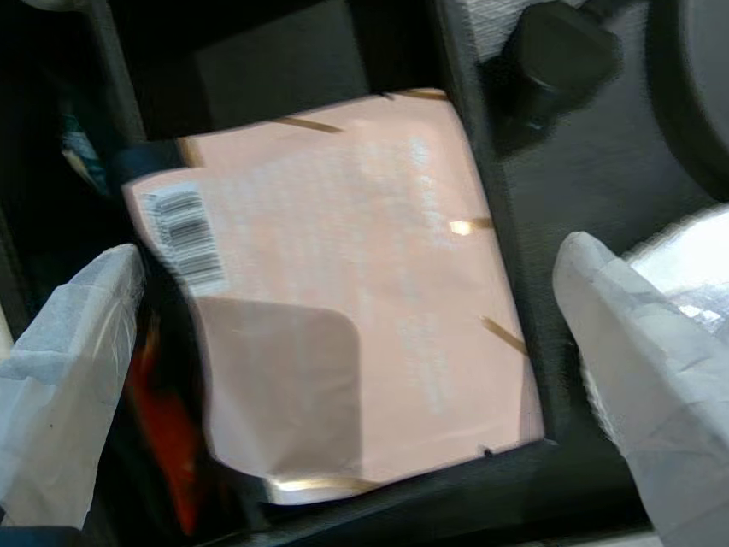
Prompt: Please report the distance between the lens and the spot at (706, 467). Tell me briefly.
Response: That's 82 millimeters.

Prompt: Distance of the spot at (498, 433) from the lens? Tell me briefly.
Response: I'd estimate 145 millimeters.

Prompt: Would you say the spot at (510, 313) sits under 300 millimeters away from the camera? Reply YES or NO.
Response: YES

Prompt: How far from the spot at (488, 391) is the spot at (498, 433)? Tell me briefly.
Response: I get 11 millimeters.

Prompt: How far away from the viewer does the spot at (488, 391) sit? Tell me briefly.
Response: About 146 millimeters from the camera.

Prompt: Distance, the spot at (706, 467) to the spot at (281, 518)? Tell me briefly.
Response: Straight line: 103 millimeters.

Prompt: What distance is the spot at (653, 195) from the camera at? Tell me briefly.
Response: 217 millimeters from the camera.

Prompt: the depth at the spot at (281, 518)? Tell me briefly.
Response: Looks like 147 millimeters.

